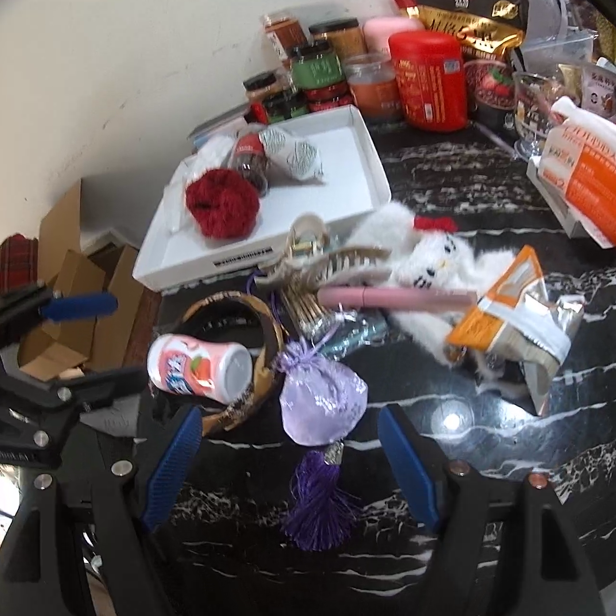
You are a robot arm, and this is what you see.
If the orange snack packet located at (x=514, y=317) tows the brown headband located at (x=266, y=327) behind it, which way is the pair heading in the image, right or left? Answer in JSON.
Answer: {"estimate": "right"}
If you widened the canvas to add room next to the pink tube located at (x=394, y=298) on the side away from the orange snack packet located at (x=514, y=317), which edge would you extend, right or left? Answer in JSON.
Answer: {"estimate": "left"}
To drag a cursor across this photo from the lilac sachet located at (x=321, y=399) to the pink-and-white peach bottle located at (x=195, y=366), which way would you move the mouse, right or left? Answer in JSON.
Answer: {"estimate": "left"}
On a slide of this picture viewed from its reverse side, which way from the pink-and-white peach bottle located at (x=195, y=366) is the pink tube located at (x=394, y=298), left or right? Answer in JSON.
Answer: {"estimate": "left"}
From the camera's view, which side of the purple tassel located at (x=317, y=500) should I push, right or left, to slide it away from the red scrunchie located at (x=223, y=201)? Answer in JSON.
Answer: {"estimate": "left"}
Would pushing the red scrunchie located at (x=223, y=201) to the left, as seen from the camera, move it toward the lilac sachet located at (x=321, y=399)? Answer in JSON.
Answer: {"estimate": "no"}
